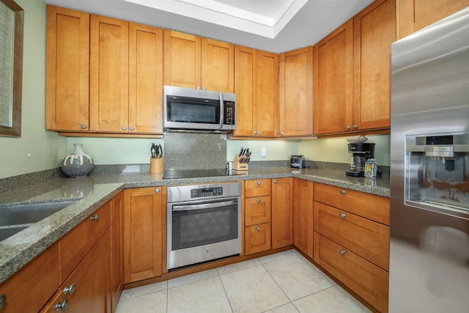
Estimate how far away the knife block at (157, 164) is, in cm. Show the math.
Endpoints: (156, 157), (156, 174)
Physical span ≈ 17.5 cm
Span in the image = 174 - 157 = 17 px
Focal length ≈ 180 px
Distance = focal length · physical span / span in the image = 180 · 17.5 / 17 = 185.3 cm
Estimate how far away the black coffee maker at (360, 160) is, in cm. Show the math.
Endpoints: (360, 142), (360, 176)
Physical span ≈ 32.7 cm
Span in the image = 176 - 142 = 34 px
Distance = focal length · physical span / span in the image = 180 · 32.7 / 34 = 173.1 cm
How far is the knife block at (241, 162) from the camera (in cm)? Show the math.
Endpoints: (237, 154), (237, 170)
Physical span ≈ 19.6 cm
Span in the image = 170 - 154 = 16 px
Distance = focal length · physical span / span in the image = 180 · 19.6 / 16 = 220.5 cm
